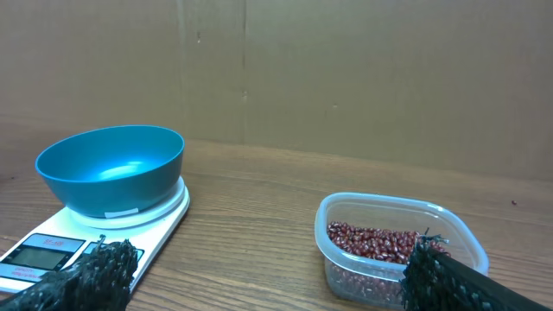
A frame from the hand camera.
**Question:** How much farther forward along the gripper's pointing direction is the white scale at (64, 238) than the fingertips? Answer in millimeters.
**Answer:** 180

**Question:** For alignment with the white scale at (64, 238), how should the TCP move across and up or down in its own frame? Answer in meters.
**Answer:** 0.245 left / 0.152 down

